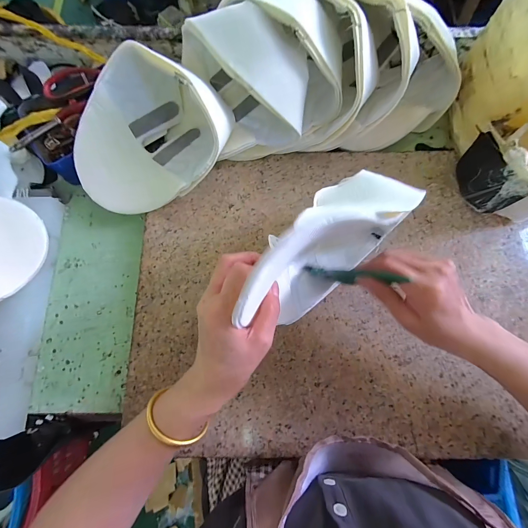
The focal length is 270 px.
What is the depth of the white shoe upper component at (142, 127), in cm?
34.6
